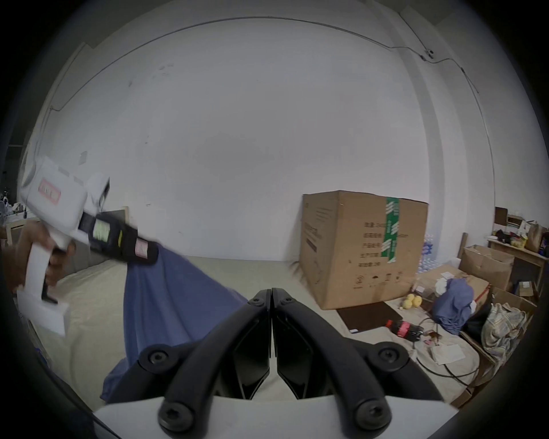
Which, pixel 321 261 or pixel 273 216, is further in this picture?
pixel 273 216

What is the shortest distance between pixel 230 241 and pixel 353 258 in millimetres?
867

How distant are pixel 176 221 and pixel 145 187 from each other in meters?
0.430

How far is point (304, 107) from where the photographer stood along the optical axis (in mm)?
1054

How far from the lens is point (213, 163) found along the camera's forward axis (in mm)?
1087

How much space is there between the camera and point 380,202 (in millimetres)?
554

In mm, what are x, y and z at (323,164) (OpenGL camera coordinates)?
(363, 410, -1121)

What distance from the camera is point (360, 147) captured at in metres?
1.110

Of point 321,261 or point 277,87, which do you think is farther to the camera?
point 277,87

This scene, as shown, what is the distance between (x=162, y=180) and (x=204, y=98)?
75.9 cm

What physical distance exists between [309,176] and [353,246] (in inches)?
27.47

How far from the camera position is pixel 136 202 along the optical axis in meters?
1.083

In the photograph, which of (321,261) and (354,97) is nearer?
(321,261)

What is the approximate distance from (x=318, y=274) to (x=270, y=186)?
2.243 ft

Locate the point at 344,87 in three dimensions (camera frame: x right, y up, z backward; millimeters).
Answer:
(610, 1166, -1026)

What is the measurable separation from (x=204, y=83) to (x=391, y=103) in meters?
1.759

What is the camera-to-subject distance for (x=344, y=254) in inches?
22.66

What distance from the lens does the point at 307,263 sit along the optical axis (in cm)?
93.3

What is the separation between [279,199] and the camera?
1.144 meters

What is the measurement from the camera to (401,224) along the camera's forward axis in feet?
1.865

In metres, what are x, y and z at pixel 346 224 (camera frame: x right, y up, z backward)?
(0.266, -0.015, -0.561)
